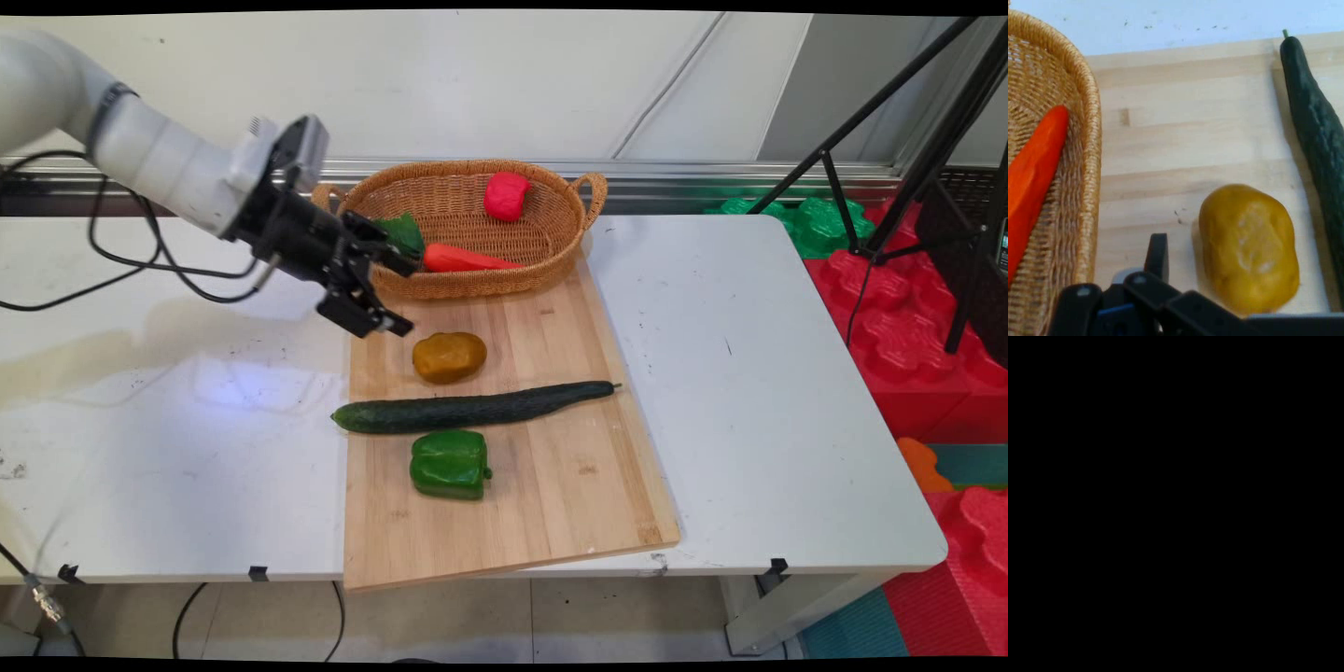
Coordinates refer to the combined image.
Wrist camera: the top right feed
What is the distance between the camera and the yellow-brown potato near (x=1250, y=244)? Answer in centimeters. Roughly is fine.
Somewhere near 27 cm.

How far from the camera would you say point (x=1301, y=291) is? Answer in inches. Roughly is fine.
12 in or so.

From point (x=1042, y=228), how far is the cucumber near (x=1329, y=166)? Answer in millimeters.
They're about 219 mm apart.

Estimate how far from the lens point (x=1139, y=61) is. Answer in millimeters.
About 425 mm.

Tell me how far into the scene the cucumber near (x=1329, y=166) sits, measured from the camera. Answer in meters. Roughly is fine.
About 0.32 m from the camera.

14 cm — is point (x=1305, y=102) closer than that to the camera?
no

